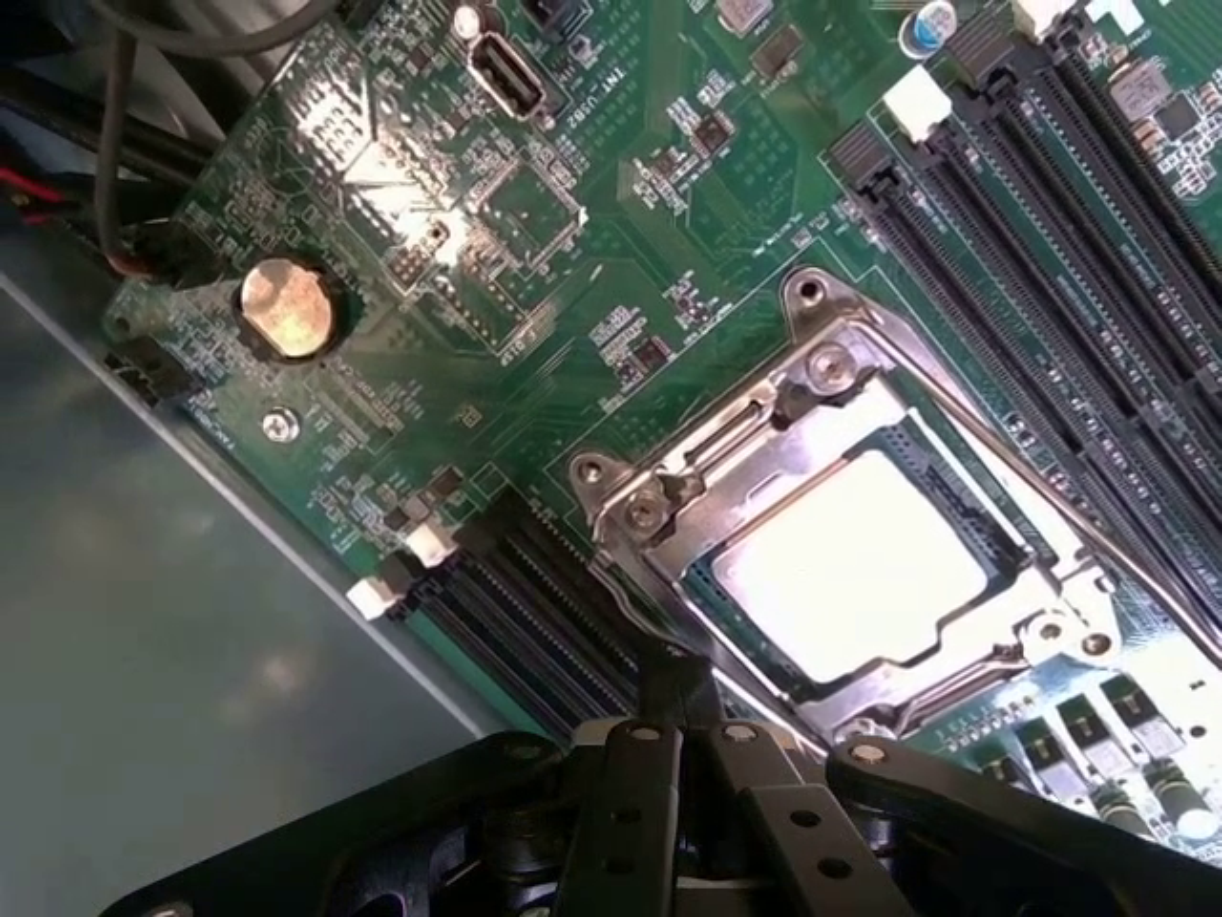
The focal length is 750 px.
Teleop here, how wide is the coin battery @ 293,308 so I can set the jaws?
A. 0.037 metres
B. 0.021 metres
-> B
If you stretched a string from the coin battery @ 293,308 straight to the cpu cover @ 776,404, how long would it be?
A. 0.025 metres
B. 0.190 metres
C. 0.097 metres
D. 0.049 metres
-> C
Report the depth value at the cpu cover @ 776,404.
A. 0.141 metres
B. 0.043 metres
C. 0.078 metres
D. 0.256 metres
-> A
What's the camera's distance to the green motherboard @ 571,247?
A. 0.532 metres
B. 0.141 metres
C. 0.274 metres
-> B
